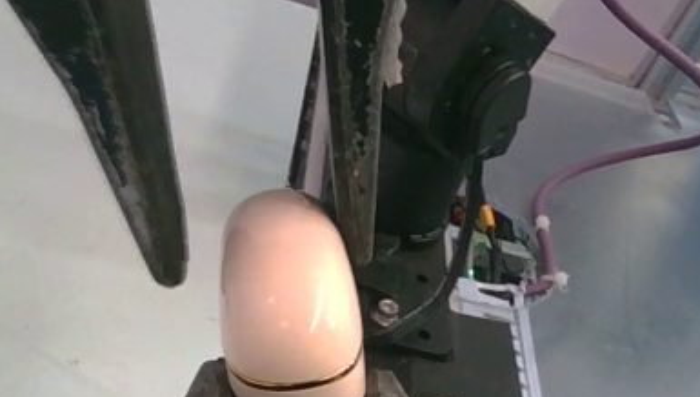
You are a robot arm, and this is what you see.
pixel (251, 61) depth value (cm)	55.2
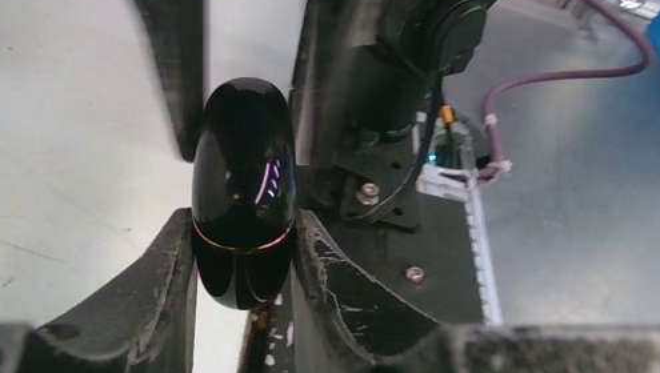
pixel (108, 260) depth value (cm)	28.0
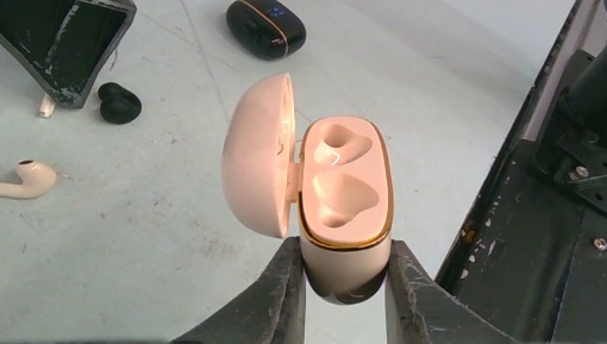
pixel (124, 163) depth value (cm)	28.5
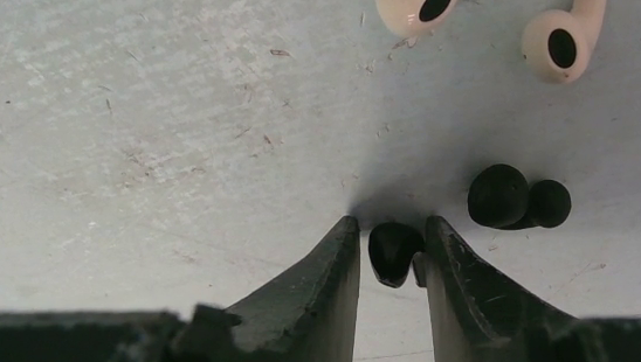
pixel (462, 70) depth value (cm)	11.1
